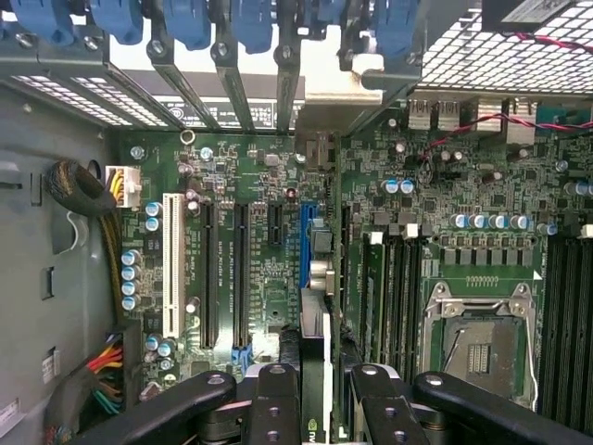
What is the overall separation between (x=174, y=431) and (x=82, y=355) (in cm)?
14.2

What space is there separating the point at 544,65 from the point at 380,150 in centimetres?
9.3

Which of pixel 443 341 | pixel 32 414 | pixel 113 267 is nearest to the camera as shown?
pixel 32 414

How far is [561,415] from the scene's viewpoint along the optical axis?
0.244m

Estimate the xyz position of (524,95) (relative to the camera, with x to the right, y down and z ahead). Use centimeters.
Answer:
(12.5, -7.2, 19.6)

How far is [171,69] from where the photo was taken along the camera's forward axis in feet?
0.396

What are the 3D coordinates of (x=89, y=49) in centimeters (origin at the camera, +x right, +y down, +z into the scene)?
(-6.4, -5.5, 11.3)

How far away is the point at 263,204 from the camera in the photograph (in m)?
0.228

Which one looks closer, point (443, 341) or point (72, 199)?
point (72, 199)

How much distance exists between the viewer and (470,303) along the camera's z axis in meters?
0.235

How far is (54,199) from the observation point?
6.65 inches

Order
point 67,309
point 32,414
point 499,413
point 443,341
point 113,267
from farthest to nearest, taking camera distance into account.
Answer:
point 443,341, point 113,267, point 67,309, point 32,414, point 499,413

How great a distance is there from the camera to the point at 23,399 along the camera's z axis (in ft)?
0.495

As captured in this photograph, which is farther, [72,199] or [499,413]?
[72,199]

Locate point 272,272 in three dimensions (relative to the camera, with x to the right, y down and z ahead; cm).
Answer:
(-1.4, 2.8, 23.0)

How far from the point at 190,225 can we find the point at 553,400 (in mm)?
267

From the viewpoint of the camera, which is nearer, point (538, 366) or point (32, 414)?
point (32, 414)

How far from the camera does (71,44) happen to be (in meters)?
0.111

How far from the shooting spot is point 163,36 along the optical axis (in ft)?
0.370

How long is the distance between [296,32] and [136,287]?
0.570 feet

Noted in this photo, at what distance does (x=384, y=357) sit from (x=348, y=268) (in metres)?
0.062

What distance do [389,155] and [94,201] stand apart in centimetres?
16.8

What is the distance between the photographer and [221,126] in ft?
0.693
